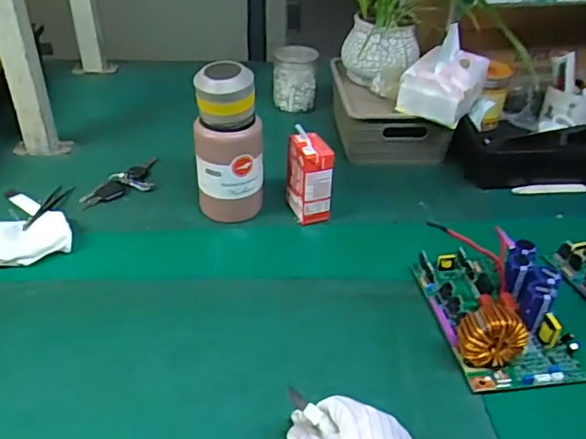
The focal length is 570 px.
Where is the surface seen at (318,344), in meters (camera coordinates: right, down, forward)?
(0.027, 0.132, 0.603)

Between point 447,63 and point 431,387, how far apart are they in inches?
18.57

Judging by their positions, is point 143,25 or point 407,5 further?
point 143,25

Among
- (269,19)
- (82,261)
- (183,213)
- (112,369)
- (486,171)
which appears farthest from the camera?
(269,19)

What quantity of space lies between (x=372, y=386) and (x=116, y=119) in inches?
26.97

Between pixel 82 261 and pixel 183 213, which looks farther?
pixel 183 213

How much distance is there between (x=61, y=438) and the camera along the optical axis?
0.512 m

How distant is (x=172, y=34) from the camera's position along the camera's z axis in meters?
1.266

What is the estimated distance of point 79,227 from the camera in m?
0.746

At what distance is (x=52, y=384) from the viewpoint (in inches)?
22.14

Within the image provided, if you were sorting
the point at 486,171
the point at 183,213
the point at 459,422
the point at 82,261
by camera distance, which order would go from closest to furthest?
the point at 459,422, the point at 82,261, the point at 183,213, the point at 486,171

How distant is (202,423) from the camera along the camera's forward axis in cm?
52.0

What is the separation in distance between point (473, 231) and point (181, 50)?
2.654 ft

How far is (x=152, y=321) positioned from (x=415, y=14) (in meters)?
0.603

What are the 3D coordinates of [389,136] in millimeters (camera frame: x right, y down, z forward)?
(147, -127, 874)

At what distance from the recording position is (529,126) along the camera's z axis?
0.968 metres

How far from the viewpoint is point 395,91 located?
2.887 ft

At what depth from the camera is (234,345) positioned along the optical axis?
0.596 m

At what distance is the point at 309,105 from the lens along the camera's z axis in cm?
103.1

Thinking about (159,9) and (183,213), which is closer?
(183,213)

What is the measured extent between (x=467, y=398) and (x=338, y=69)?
62.5 cm

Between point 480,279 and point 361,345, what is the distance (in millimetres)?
167

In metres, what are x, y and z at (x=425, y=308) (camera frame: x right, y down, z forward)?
(0.150, 0.101, 0.646)
